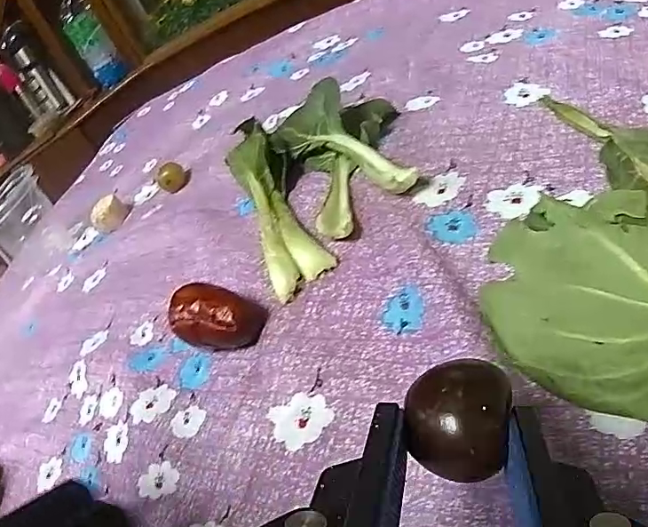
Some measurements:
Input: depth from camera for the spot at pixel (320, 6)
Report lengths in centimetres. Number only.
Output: 118.7
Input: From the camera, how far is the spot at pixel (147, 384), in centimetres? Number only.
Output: 25.6
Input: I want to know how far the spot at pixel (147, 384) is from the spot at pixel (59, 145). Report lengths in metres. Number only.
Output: 1.519
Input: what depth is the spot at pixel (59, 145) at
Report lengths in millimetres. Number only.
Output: 1516
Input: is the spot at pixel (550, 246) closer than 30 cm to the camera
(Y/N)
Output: Y
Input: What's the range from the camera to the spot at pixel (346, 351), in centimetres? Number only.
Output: 20.0
